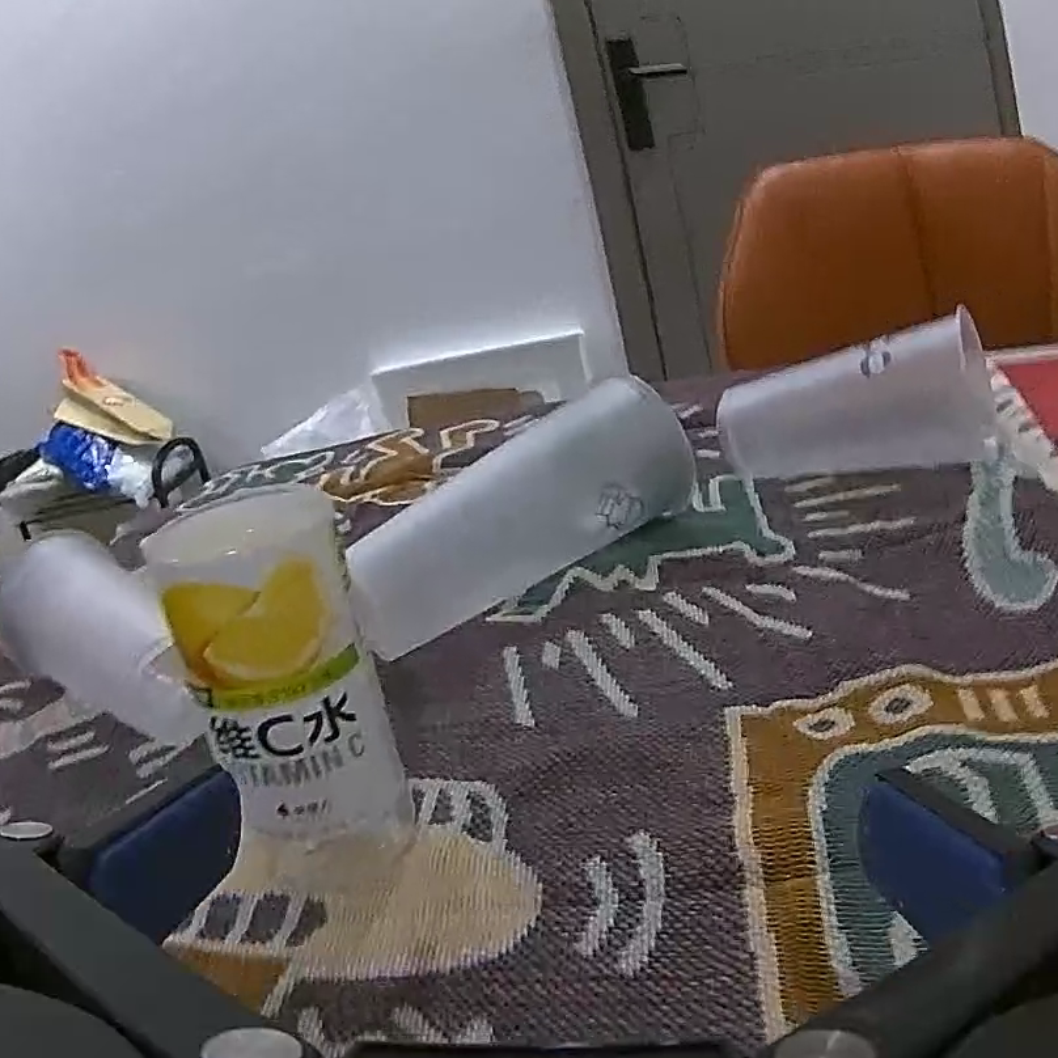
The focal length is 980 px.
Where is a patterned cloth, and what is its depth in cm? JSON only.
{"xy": [640, 758], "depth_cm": 34.3}
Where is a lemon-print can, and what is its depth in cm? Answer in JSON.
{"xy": [254, 592], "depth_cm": 26.8}
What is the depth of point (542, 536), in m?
0.47
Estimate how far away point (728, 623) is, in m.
0.41
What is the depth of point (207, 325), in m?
2.01
